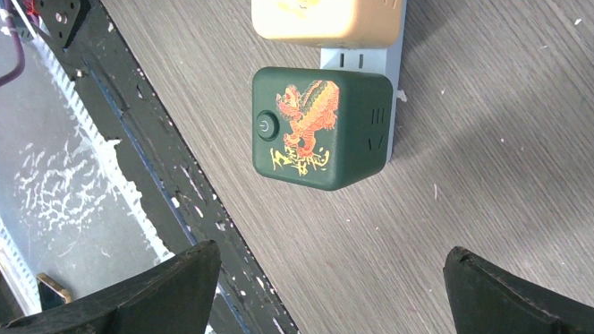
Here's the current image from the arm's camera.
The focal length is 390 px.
<question>Would you mind estimating how wide the dark green socket cube is?</question>
<answer>7.4 cm</answer>
<question>Need depth of the dark green socket cube from the camera.</question>
<answer>17.8 cm</answer>
